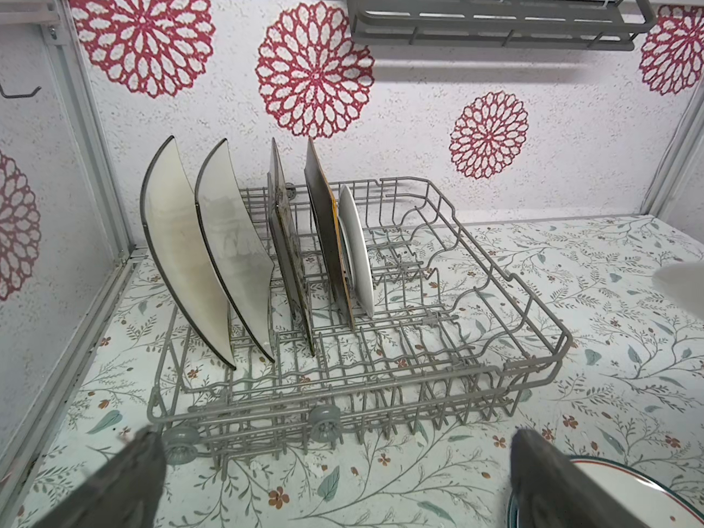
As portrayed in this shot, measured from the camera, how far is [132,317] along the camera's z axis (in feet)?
1.737

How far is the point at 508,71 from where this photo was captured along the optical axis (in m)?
0.688

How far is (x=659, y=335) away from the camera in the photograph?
55.2 centimetres

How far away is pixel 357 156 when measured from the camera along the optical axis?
28.35 inches

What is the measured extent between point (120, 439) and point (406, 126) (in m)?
0.639

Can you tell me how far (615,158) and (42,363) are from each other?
3.721ft

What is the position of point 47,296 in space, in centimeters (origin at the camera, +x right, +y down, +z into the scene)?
(-42.7, 4.1, 50.2)

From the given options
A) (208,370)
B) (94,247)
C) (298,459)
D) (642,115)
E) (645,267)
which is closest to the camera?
(298,459)

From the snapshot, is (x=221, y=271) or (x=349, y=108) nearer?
(x=221, y=271)

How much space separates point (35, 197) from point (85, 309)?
0.636ft

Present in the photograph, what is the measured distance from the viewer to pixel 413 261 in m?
0.672

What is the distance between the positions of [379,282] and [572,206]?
1.899 feet

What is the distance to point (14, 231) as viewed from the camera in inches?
17.42

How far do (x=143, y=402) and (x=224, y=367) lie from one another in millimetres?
94

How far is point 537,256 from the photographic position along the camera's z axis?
27.90 inches

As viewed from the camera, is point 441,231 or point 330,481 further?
point 441,231

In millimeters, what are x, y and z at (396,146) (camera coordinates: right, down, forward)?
(87, -224, 724)

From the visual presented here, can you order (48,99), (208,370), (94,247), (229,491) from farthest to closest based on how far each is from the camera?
1. (94,247)
2. (48,99)
3. (208,370)
4. (229,491)

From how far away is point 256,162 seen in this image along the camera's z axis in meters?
0.686

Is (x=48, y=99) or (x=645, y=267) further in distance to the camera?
(x=645, y=267)

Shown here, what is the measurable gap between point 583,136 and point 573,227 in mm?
187

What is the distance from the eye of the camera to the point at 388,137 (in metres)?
0.712

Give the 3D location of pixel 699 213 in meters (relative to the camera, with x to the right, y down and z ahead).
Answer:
(0.772, -0.108, 0.826)
